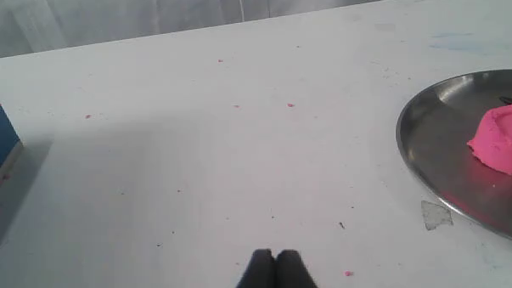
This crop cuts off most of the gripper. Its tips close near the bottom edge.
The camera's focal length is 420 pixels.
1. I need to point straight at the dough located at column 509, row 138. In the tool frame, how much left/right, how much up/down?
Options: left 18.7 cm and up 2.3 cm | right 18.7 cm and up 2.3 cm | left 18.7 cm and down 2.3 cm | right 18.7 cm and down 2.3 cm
right 18.7 cm and down 2.3 cm
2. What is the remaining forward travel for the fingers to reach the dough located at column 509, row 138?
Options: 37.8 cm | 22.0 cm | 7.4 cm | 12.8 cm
22.0 cm
